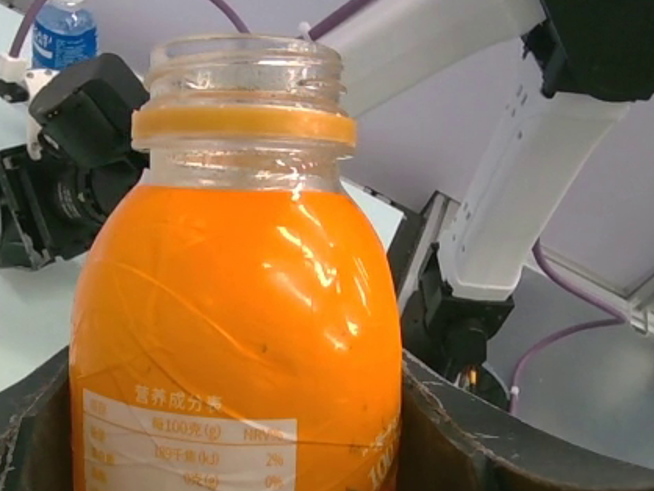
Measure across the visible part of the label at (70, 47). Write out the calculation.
Real size ≈ 6.0 cm
Edges: (33, 45), (97, 50)
Apparent size = √((97 − 33)² + (50 − 45)²) = 64 px
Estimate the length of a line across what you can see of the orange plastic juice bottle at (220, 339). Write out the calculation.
Real size ≈ 5.3 cm
Edges: (72, 339), (398, 339)
Apparent size = 398 − 72 = 326 px
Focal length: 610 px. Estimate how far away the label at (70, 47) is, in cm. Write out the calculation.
Distance = focal length × real size / apparent size = 610 × 6.0 / 64 = 57.2 cm
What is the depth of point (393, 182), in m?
0.869
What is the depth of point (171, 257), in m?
0.090
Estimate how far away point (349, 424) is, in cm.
9.1
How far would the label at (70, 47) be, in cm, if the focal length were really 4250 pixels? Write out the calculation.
Distance = focal length × real size / apparent size = 4250 × 6.0 / 64 = 398.4 cm
